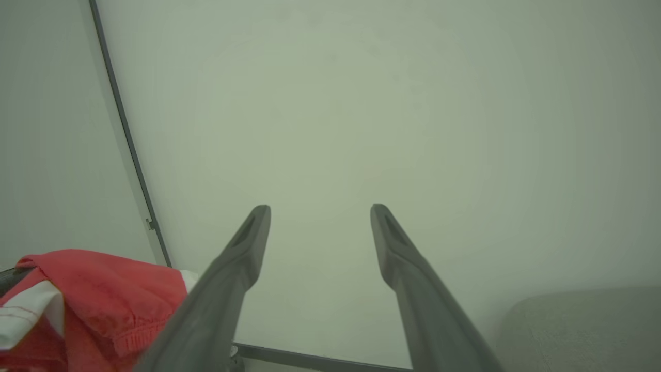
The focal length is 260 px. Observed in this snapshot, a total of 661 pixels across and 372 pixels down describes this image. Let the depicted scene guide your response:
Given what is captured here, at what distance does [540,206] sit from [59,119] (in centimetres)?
104.9

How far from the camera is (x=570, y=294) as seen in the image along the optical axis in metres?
0.399

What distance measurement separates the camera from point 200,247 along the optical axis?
0.761 m

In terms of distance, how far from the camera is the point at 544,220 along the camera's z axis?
445mm

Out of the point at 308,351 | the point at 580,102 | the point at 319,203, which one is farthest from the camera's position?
the point at 308,351

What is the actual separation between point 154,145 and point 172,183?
112mm

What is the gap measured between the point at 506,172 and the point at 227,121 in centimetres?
59.8

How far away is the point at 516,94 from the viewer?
40.9 centimetres

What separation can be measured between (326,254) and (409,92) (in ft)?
1.296

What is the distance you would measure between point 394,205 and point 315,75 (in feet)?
1.004

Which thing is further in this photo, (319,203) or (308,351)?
(308,351)

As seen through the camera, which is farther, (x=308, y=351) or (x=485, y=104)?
(x=308, y=351)

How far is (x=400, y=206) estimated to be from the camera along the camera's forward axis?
527mm

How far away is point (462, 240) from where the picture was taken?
50.3 cm

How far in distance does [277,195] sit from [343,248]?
206mm

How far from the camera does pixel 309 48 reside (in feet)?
1.613

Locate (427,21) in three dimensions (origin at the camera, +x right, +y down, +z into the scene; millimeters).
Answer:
(164, -309, 418)

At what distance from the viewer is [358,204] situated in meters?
0.557

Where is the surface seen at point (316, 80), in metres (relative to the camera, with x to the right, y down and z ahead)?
(-0.027, -0.251, 0.508)

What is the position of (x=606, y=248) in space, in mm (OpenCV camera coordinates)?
(484, 75, 421)

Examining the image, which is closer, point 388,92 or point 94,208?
point 388,92

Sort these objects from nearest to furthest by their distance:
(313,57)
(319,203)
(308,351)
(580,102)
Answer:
1. (580,102)
2. (313,57)
3. (319,203)
4. (308,351)

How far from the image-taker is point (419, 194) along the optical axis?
19.99 inches
